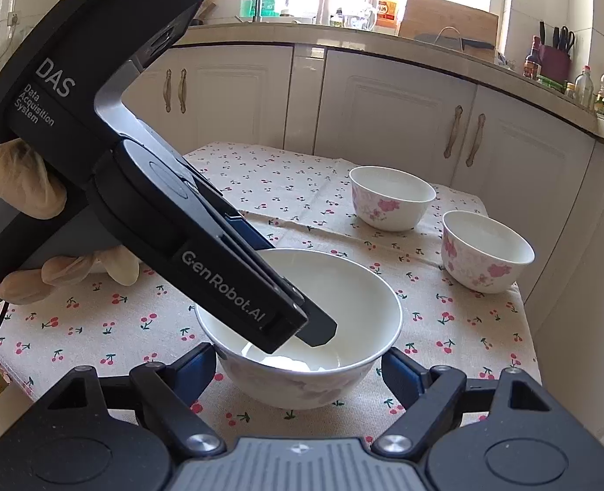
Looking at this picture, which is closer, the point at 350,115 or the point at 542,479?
the point at 542,479

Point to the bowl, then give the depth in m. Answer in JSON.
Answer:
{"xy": [353, 306], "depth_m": 0.180}

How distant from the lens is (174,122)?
94.4 cm

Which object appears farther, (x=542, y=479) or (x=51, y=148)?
(x=51, y=148)

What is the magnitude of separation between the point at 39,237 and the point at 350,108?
79.7cm

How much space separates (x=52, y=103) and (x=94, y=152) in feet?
0.075

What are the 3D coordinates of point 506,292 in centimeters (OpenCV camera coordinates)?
(22.5, 4.7, 30.5)

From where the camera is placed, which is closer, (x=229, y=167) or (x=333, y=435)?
(x=333, y=435)

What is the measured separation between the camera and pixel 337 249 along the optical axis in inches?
13.53

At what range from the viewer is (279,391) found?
0.118 meters

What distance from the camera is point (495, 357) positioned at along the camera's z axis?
22.4cm

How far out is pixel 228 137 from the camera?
92.3 centimetres

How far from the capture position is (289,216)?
39.7cm

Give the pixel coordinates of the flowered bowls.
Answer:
[391,197]

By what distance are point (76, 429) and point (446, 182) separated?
2.919 ft

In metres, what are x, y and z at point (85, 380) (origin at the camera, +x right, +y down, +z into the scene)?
(-0.060, 0.035, 0.069)

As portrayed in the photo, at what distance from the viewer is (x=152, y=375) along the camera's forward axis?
80 millimetres

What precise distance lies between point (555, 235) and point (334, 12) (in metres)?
1.082

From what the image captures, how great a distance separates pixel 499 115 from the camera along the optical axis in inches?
25.79
